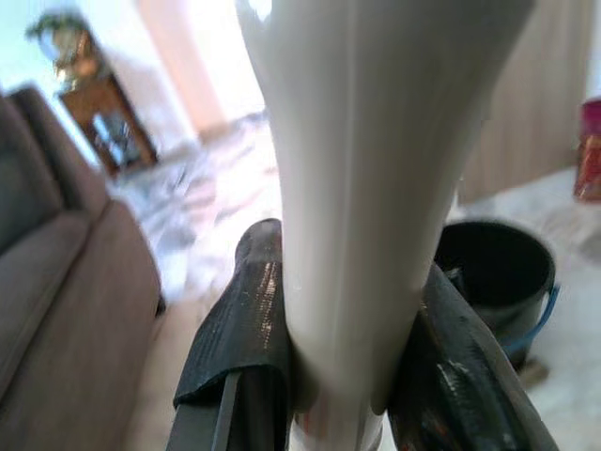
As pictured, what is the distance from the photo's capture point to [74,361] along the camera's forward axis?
2.878ft

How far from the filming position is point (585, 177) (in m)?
1.133

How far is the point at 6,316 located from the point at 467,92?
101.7 cm

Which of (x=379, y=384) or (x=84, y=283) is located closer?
(x=379, y=384)

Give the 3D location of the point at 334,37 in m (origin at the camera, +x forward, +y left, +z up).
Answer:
(0.048, -0.004, 0.024)

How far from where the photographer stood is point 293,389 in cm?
6.6

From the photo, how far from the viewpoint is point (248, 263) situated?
0.233 feet

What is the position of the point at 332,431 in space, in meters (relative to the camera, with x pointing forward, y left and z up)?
(0.072, -0.006, -0.040)

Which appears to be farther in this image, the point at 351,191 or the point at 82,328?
the point at 82,328

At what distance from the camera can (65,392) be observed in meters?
0.846

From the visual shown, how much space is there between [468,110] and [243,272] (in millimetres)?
45

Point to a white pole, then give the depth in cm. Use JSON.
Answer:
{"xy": [366, 188], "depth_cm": 5.8}

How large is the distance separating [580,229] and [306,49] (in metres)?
1.325

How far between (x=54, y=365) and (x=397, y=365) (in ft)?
3.309

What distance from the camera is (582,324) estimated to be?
886 millimetres

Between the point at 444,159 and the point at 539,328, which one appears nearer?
the point at 444,159

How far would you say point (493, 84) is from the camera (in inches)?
2.20

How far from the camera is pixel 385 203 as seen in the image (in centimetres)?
5.8
